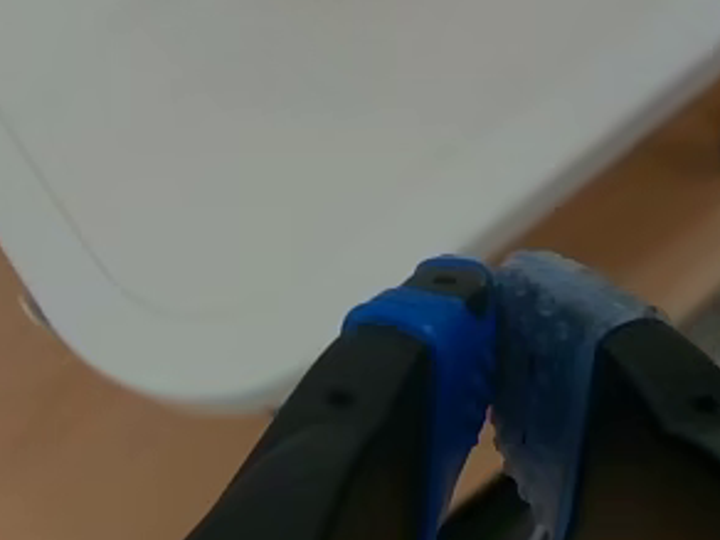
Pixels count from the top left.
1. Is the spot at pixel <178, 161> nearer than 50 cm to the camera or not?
Yes.
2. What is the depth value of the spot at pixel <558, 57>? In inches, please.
11 in.
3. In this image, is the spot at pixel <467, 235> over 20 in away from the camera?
No.
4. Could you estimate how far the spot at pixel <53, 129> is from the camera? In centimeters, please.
29 cm.
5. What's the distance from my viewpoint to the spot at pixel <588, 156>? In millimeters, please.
266 mm.
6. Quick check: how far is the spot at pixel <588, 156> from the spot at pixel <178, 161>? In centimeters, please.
12 cm.
